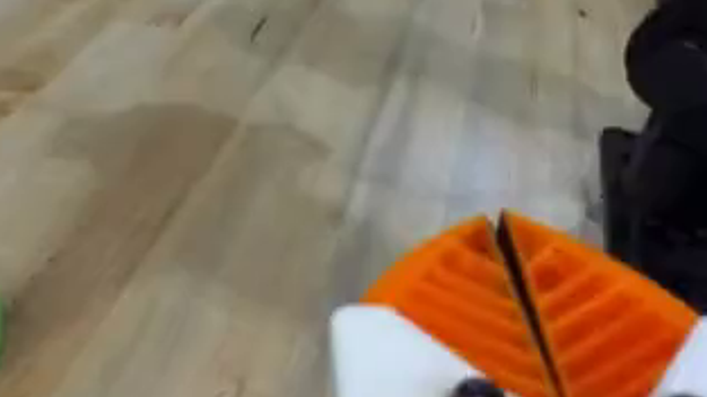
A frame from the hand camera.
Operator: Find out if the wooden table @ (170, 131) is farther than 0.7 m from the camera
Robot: nope
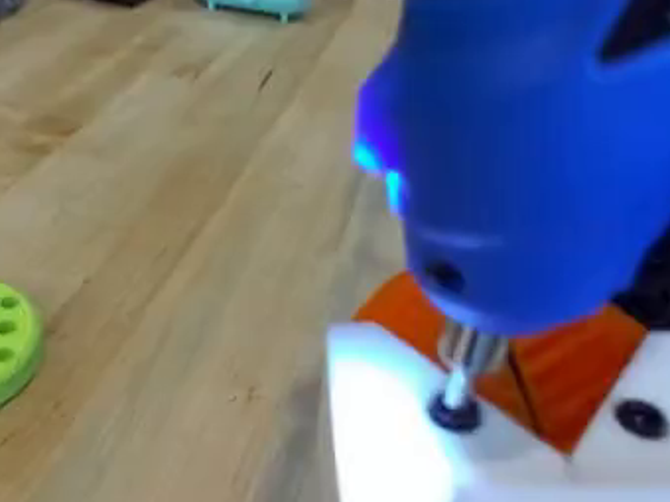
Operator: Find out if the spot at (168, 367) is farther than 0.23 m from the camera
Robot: yep
